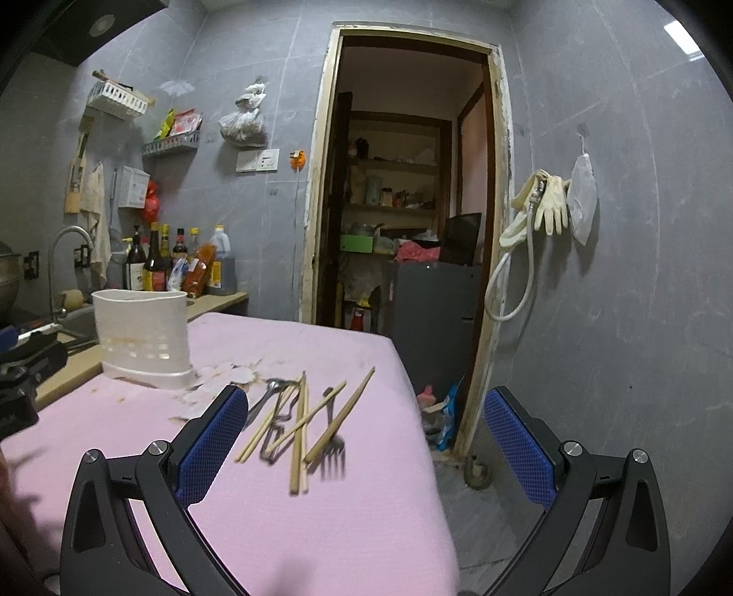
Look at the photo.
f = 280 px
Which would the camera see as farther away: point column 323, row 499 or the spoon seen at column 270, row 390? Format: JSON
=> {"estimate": "spoon seen at column 270, row 390"}
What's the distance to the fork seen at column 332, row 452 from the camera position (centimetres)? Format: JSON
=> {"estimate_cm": 24.8}
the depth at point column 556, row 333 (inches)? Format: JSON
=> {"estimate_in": 29.5}
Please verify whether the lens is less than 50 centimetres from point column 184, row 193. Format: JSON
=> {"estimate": false}
